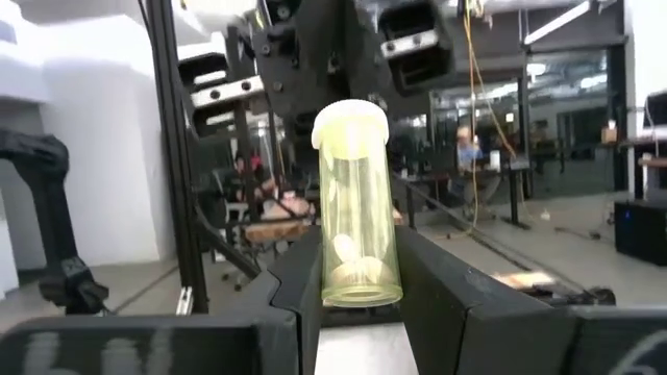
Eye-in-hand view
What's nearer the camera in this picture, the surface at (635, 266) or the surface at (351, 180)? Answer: the surface at (351, 180)
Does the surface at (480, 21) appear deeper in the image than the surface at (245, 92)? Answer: yes
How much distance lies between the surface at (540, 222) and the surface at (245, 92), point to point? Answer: ~439.2 centimeters
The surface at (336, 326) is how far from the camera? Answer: ~65.0 centimeters
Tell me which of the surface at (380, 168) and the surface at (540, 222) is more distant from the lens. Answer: the surface at (540, 222)
